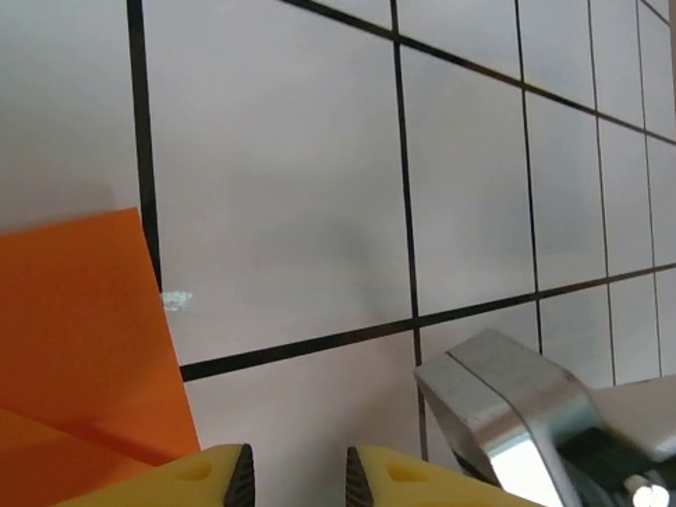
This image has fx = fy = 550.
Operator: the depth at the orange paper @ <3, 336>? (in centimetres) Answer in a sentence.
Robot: In camera coordinates, the orange paper @ <3, 336> has a depth of 9.6 cm.
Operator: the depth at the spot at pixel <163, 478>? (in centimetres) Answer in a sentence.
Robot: In camera coordinates, the spot at pixel <163, 478> has a depth of 7.5 cm.
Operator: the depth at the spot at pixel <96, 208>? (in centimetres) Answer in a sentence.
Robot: In camera coordinates, the spot at pixel <96, 208> has a depth of 11.3 cm.
